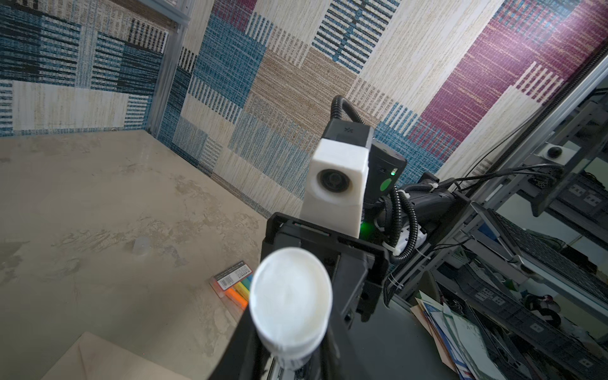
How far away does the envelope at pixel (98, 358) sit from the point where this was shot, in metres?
About 0.277 m
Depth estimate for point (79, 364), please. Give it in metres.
About 0.265 m
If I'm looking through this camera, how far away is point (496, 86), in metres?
About 0.526 m
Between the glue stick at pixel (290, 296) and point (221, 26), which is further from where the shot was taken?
Point (221, 26)
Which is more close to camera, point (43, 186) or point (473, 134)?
Point (43, 186)
